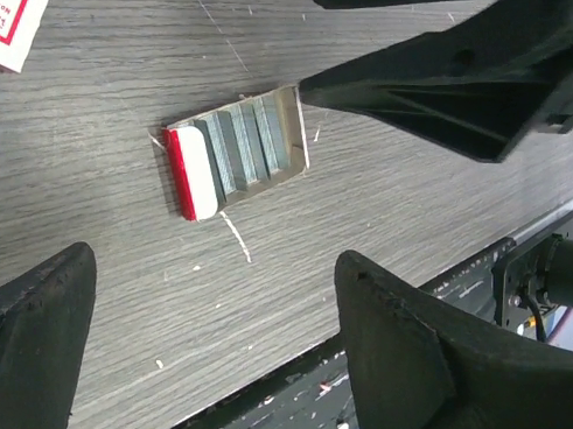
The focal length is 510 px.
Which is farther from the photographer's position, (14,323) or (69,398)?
(69,398)

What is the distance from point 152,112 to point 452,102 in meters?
0.108

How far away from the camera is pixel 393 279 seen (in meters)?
0.118

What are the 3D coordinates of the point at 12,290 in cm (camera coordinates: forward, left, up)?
(9.8, 5.6, -1.6)

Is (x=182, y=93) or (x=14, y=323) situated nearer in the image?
(x=14, y=323)

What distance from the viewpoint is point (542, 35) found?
0.118 meters

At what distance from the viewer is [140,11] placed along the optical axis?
0.176 metres

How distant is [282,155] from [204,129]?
0.047 metres

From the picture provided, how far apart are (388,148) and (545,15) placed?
190 millimetres

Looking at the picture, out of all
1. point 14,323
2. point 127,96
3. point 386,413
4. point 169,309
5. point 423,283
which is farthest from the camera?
point 423,283

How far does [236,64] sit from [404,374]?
0.155 meters

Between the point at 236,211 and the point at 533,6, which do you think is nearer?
the point at 533,6

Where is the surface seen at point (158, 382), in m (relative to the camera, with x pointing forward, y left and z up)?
(0.209, 0.054, -0.071)

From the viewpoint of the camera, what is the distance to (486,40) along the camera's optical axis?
136mm

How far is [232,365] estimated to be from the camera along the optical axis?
240 millimetres

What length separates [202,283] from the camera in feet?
0.717

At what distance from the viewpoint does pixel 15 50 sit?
0.446 feet

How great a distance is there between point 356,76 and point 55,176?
0.359 ft

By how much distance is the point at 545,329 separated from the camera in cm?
51.8

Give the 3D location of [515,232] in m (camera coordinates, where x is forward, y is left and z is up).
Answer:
(0.473, -0.199, -0.016)

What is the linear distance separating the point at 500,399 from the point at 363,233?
0.237 m

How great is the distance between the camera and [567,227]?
21.44 inches

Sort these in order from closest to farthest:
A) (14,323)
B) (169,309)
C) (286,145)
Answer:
(14,323), (169,309), (286,145)
